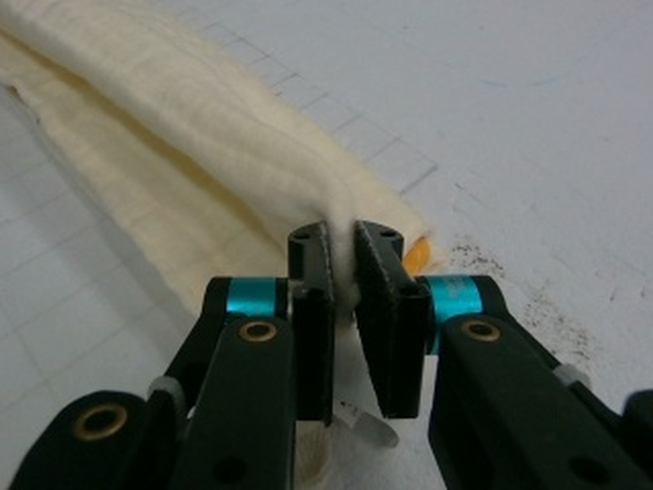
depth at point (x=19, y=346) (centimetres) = 11.5
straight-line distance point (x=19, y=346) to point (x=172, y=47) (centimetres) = 10.7
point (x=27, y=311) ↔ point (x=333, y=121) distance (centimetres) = 12.7
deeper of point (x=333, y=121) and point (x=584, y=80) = point (x=584, y=80)
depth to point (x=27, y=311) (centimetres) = 12.1
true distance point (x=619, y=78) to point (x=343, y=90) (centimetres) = 13.0
